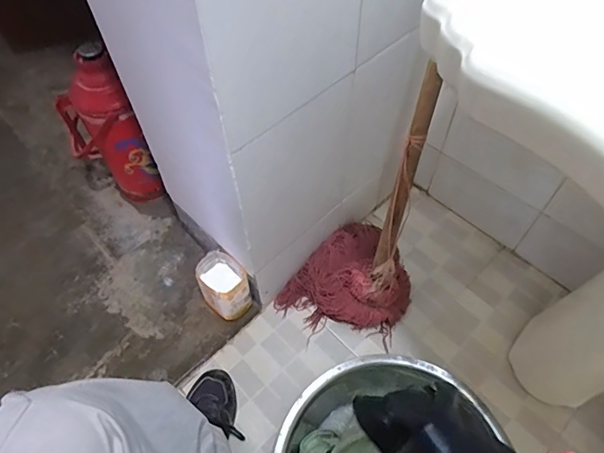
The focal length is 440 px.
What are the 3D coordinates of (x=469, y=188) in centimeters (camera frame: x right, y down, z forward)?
(39.7, -9.0, 105.1)

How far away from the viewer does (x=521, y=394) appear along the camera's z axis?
0.874 metres

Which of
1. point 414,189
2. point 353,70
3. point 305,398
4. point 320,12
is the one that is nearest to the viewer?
point 320,12

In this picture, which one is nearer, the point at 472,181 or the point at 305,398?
the point at 305,398

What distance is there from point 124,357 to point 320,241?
48.1 centimetres

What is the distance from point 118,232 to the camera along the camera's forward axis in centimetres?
109.3

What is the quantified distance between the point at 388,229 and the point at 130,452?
21.53 inches

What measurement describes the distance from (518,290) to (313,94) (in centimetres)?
68.3

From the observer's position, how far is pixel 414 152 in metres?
0.721

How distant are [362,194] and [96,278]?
0.654m

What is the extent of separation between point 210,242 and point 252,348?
24.1 centimetres

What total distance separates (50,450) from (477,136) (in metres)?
0.900

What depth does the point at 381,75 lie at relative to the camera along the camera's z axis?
2.451 feet

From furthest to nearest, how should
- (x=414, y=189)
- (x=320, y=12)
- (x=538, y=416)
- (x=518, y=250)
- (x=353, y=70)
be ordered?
1. (x=414, y=189)
2. (x=518, y=250)
3. (x=538, y=416)
4. (x=353, y=70)
5. (x=320, y=12)

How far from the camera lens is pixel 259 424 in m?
0.857

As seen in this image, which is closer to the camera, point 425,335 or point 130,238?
point 425,335

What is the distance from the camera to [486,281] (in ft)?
3.344

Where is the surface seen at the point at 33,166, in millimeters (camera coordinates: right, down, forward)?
(-744, -165, 1224)

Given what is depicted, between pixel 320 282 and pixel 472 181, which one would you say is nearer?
pixel 320 282

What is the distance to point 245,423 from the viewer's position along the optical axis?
851mm

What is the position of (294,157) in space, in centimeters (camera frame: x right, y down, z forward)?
(-1.2, -11.2, 71.3)

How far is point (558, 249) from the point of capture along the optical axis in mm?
921

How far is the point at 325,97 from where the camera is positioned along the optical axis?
0.670 metres
